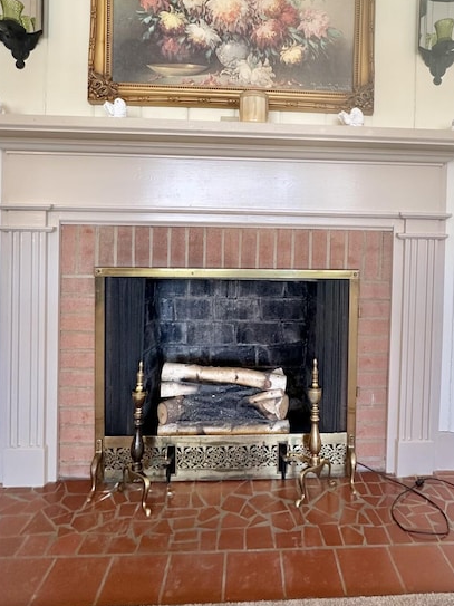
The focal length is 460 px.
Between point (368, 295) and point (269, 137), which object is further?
point (368, 295)

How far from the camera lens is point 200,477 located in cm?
199

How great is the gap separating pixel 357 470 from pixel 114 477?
3.28 feet

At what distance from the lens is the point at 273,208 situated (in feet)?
5.92

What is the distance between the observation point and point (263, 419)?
1.99 metres

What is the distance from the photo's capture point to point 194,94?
5.85 ft

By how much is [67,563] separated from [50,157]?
138 centimetres

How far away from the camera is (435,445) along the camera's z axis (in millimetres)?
1966

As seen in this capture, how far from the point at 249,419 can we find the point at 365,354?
557 mm

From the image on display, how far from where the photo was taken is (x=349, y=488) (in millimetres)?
1902

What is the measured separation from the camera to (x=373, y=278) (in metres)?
1.87

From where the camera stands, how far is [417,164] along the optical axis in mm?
1740

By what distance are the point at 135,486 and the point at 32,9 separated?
6.32ft

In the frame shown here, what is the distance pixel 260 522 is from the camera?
1.73 meters

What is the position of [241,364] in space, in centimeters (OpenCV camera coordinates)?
(7, 26, 208)

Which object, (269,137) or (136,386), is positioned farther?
(136,386)

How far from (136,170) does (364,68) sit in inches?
40.5

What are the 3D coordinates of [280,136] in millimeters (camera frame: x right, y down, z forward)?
(193, -602, 1569)

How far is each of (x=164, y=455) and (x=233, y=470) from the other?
0.29 m

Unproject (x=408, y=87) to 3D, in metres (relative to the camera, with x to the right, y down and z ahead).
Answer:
(0.78, -0.92, 1.77)

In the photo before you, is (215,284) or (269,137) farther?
(215,284)
